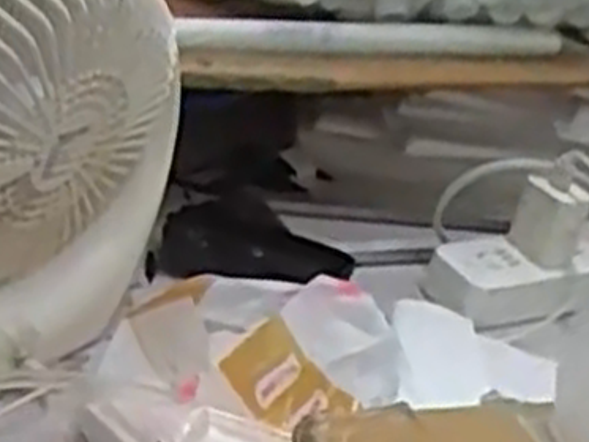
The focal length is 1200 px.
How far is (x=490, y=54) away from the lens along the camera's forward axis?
2.608 ft

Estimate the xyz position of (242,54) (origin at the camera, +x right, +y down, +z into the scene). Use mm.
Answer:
(-31, -97, 718)

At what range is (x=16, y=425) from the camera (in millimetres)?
570

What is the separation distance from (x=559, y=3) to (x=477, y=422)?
0.44 m

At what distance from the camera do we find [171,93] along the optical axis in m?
0.61

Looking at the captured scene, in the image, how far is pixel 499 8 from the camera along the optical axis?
2.548 ft

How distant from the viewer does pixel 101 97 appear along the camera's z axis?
0.55 meters

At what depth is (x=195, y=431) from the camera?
1.720 ft

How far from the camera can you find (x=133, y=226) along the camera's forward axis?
651mm

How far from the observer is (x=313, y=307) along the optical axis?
0.59 meters

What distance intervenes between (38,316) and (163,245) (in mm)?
154

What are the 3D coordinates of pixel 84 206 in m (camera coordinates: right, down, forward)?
(-0.107, -0.008, 0.614)

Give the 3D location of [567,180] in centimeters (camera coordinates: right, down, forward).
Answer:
(15.2, -2.1, 73.2)

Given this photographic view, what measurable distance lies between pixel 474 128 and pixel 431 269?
0.15m

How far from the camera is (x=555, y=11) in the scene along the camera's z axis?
0.79 m

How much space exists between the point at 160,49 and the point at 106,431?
18.2 cm

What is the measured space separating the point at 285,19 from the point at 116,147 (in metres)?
0.18
